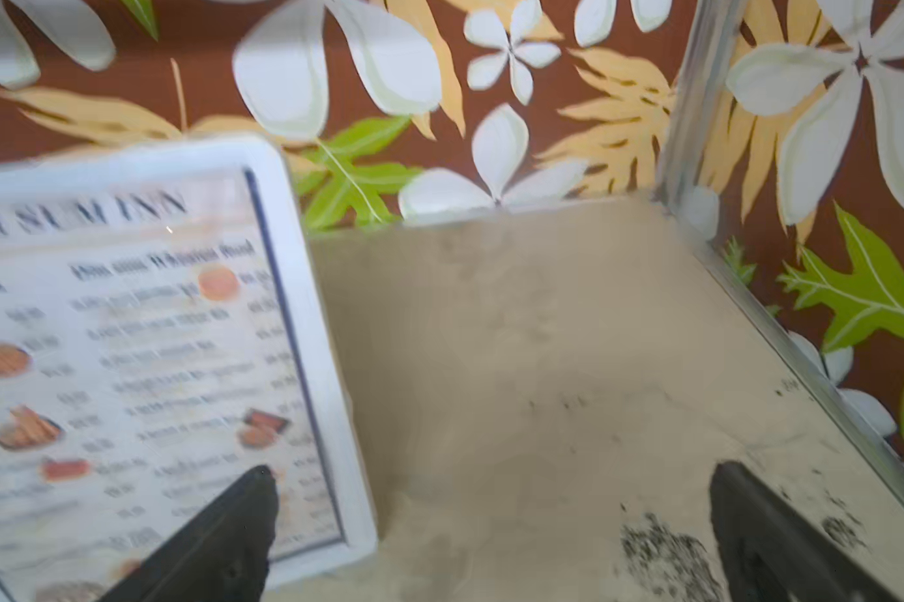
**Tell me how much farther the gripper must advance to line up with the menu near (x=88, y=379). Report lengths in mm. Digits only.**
68

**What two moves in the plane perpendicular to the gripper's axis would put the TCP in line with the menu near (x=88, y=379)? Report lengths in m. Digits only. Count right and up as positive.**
-0.161, -0.036

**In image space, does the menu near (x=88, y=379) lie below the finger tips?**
no

